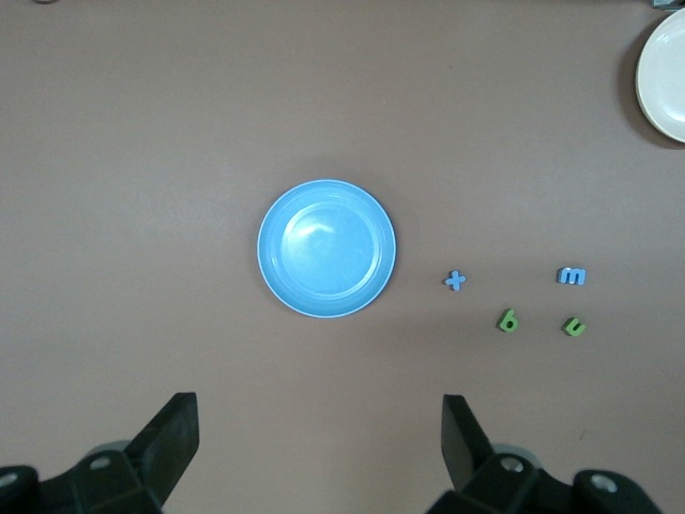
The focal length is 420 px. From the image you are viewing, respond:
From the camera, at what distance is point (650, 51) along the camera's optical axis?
603 millimetres

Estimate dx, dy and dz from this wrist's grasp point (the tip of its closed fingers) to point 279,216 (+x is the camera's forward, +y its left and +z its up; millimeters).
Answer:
(442, 86, 127)

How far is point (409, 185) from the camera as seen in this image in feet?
2.037

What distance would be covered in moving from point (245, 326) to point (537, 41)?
2.006 ft

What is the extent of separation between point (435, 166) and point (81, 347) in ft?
1.973

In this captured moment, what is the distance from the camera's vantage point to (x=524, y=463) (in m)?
0.104

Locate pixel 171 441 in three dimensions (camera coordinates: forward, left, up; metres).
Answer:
(0.128, 0.054, -0.056)

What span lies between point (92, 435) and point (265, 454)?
269mm

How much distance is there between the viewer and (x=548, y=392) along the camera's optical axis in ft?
2.110

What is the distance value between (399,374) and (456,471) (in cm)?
52.4

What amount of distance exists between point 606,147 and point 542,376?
1.193 feet

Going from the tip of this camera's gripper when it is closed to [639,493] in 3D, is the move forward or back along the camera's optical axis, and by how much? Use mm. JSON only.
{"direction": "back", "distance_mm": 70}

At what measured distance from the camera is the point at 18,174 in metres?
0.610

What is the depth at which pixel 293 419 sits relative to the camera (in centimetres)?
63.9

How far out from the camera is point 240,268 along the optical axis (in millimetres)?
624

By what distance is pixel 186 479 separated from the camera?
2.109 ft

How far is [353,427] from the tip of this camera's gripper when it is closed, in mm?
516

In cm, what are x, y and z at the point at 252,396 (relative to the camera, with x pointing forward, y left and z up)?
(63.6, 14.4, -20.8)

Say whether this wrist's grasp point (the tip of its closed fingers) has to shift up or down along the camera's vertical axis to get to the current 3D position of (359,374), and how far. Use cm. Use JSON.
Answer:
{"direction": "down", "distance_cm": 11.1}

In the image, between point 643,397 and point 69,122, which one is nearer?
point 69,122

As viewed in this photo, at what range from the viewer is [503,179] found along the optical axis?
623mm

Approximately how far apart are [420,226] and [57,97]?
56.9 centimetres

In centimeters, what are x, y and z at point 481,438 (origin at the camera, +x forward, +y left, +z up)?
(11.8, -3.9, -5.1)
